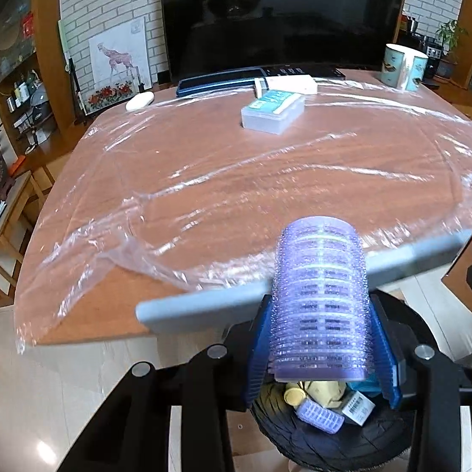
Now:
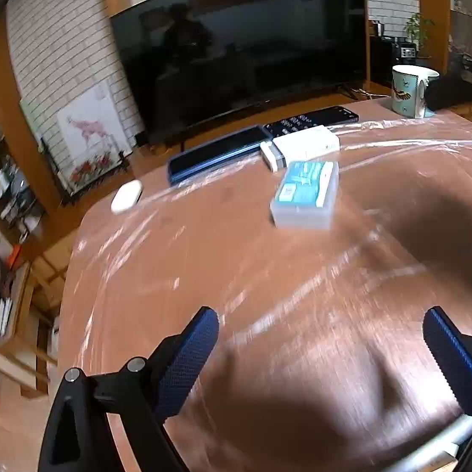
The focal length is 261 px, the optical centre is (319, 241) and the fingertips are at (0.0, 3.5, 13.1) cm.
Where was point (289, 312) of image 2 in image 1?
[227, 173]
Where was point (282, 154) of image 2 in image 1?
[268, 86]
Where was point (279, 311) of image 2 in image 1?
[220, 172]
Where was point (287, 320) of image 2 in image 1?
[224, 178]
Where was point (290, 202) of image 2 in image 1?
[256, 110]
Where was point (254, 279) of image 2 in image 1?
[211, 154]
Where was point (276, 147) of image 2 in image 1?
[266, 82]
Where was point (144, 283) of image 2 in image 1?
[133, 152]
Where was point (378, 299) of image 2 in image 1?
[295, 177]
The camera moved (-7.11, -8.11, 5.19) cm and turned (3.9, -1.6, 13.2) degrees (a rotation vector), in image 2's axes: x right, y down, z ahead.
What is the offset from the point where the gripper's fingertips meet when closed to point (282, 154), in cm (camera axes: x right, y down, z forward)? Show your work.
Same point in image 1: (268, 86)
Lens distortion: too large to triangulate
Depth by eye ≈ 30.2 cm
Right of the camera ≈ -4.5 cm
Down from the camera ≈ -10.6 cm
From the fingertips = (right, down, depth) − fingertips = (-4.5, -10.6, 30.2) − (0.0, 3.5, 13.1) = (-4.5, -14.1, 17.1) cm
If I closed now, would that point be between the fingertips? no
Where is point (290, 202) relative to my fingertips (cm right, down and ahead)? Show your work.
Same point in image 1: (256, 110)
Lens distortion: too large to triangulate
Depth by eye ≈ 23.0 cm
Right of the camera = (x − centre x) × depth ÷ focal length = (290 − 319) × 23.0 ÷ 261 = -2.6 cm
Down from the camera = (y − centre y) × depth ÷ focal length = (202 − 241) × 23.0 ÷ 261 = -3.4 cm
From the fingertips = (right, down, depth) − fingertips = (-2.6, -3.4, 23.0) − (0.0, 3.5, 13.1) = (-2.6, -6.9, 9.9) cm
If I closed now, would that point be between the fingertips? no
